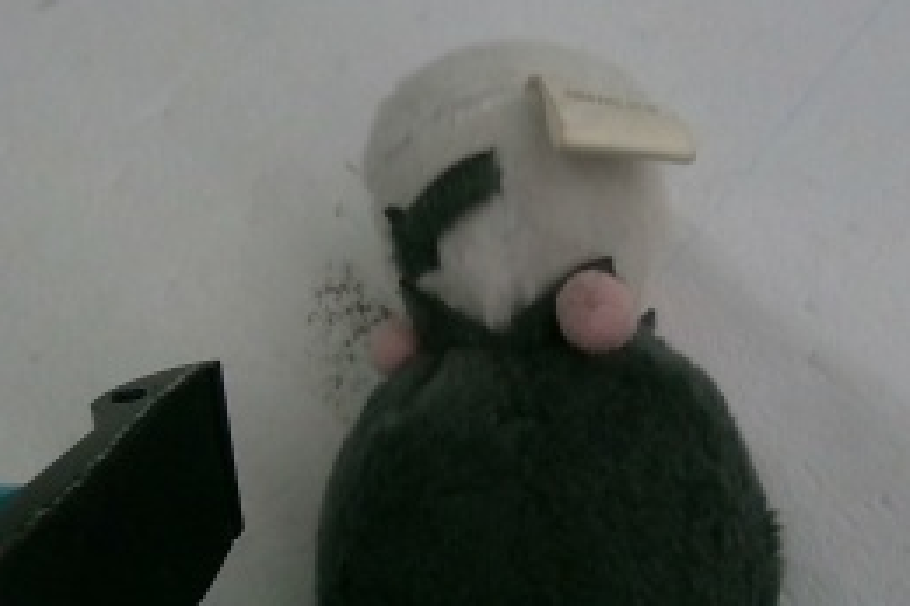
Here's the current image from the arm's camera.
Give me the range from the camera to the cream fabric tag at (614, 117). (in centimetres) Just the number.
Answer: 9.3
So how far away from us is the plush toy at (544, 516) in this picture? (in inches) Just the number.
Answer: 3.4
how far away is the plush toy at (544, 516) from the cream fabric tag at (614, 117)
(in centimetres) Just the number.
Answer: 4.9
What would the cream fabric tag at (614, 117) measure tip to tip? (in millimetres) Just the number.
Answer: 20
